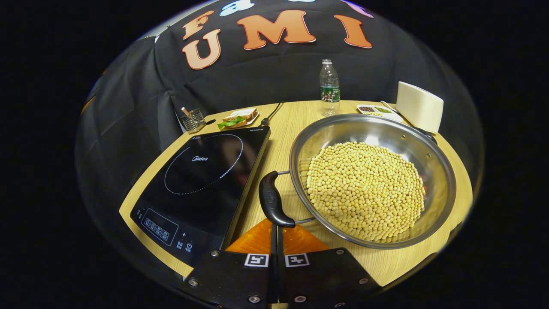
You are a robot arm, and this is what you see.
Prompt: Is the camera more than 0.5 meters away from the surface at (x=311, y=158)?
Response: nope

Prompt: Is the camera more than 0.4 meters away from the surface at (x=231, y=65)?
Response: yep

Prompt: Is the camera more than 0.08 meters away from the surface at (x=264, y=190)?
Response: yep

